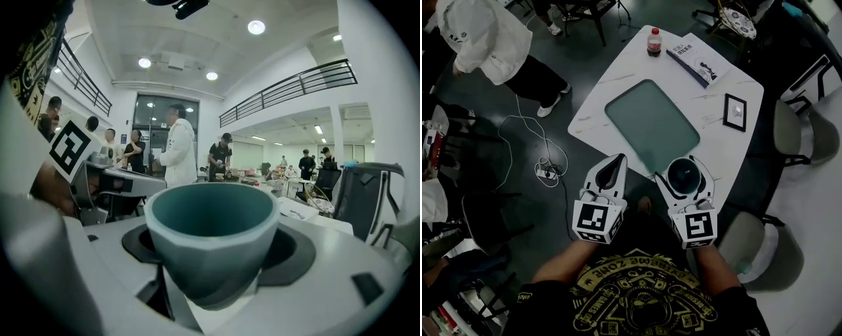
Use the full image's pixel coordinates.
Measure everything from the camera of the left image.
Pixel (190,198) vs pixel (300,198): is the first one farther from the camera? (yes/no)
no
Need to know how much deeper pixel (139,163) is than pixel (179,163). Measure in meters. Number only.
0.78
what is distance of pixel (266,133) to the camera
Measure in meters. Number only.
4.47
